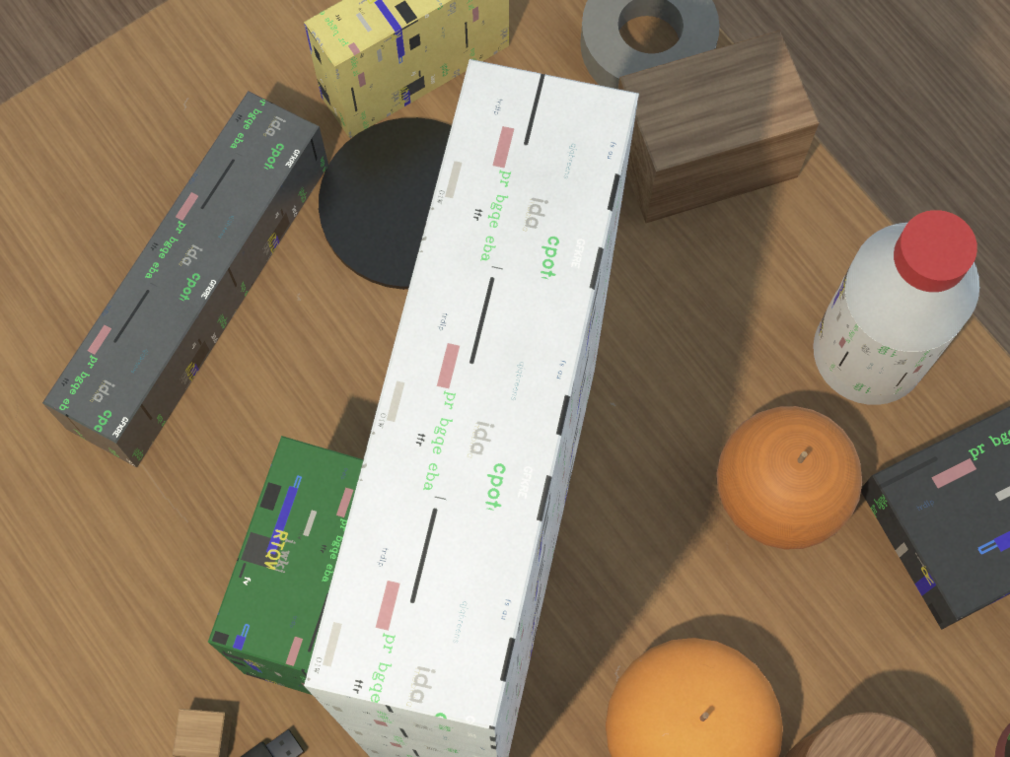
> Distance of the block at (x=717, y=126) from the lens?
around 736 mm
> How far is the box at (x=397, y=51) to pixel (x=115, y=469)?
around 232 mm
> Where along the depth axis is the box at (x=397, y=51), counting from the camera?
around 753 mm
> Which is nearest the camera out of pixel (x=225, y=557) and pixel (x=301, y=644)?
pixel (x=301, y=644)
